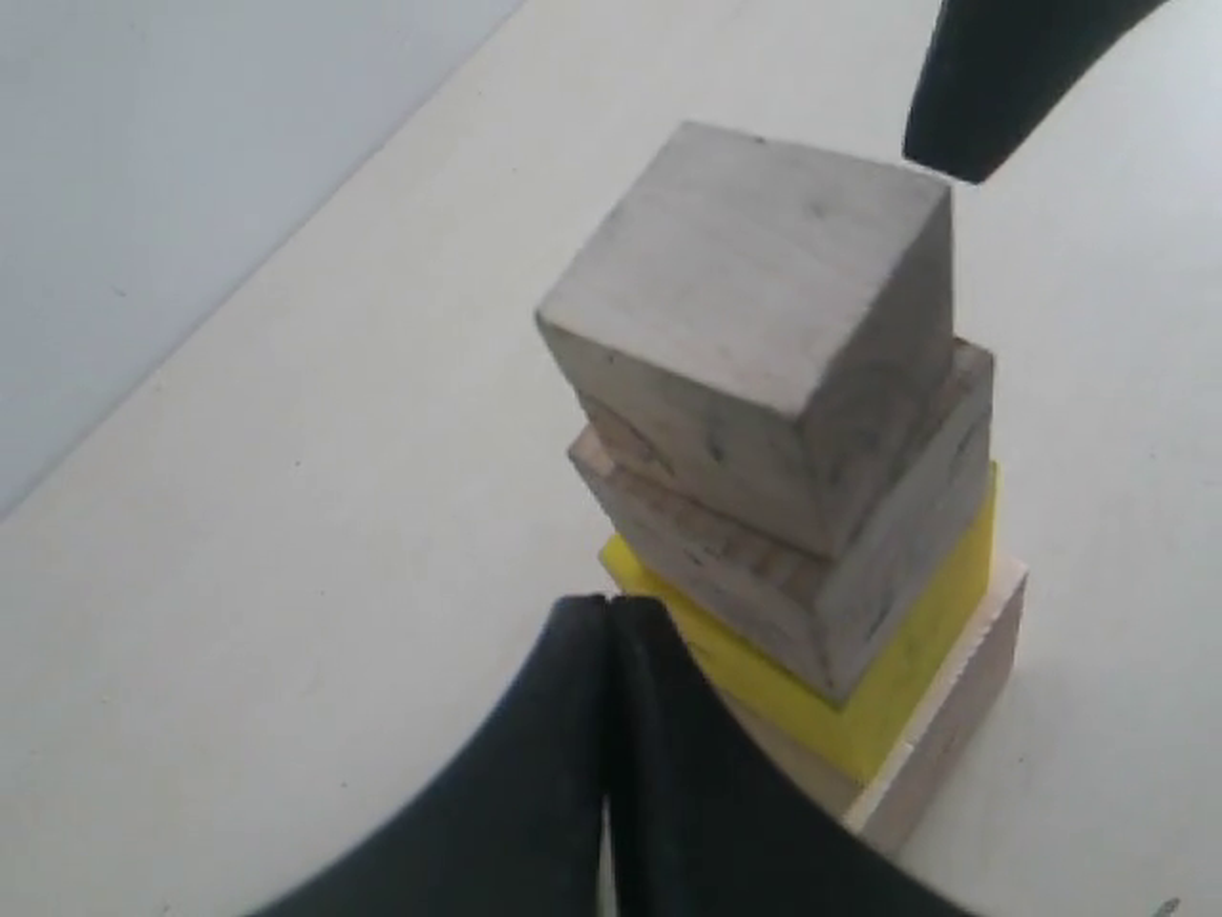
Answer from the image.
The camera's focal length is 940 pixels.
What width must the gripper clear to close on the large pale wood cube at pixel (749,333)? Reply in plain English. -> 5.1 cm wide.
